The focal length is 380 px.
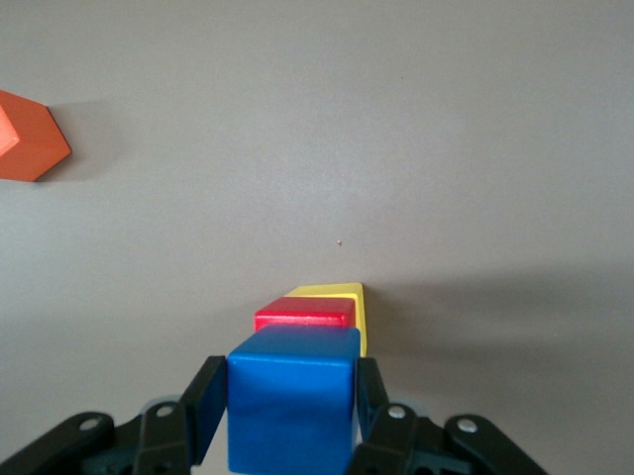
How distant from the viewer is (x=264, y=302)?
0.30m

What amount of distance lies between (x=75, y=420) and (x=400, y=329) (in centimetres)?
21.8

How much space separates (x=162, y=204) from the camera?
0.31 m

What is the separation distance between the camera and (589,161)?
25.7cm

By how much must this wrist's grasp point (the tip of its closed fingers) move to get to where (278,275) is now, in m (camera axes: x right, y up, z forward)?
(-0.021, 0.031, 0.133)

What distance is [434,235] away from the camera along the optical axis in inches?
10.87

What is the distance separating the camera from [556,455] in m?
0.27

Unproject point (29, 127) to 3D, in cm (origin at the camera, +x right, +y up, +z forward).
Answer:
(-22.5, 8.7, 29.4)

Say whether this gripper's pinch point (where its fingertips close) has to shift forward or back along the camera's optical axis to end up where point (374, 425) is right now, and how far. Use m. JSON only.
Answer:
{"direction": "back", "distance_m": 0.054}

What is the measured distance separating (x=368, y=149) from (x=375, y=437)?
0.711ft

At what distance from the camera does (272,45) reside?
291mm

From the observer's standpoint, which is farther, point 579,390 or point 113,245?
point 113,245

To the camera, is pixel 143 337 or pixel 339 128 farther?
pixel 143 337

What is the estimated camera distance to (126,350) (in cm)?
32.3

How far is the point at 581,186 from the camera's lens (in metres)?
0.26

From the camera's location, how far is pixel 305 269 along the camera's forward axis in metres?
0.29

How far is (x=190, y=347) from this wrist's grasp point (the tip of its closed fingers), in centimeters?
17.8

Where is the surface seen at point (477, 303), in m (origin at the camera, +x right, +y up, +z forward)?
(0.113, -0.046, 0.273)

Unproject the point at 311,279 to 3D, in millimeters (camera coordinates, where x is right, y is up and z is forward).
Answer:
(-6, -31, 293)

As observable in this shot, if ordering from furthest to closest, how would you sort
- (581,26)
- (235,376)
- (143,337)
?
1. (143,337)
2. (581,26)
3. (235,376)

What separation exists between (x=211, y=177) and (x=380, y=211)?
13.5 centimetres

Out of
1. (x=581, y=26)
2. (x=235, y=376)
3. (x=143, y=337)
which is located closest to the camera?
(x=235, y=376)

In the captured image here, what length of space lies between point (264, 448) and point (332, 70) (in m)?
0.25

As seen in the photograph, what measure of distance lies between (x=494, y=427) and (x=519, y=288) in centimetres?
18.6

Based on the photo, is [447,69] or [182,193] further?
[182,193]

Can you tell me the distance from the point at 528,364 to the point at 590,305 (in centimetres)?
5.9

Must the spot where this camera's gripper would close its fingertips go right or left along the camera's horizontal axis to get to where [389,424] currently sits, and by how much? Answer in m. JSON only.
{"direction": "right", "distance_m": 0.031}
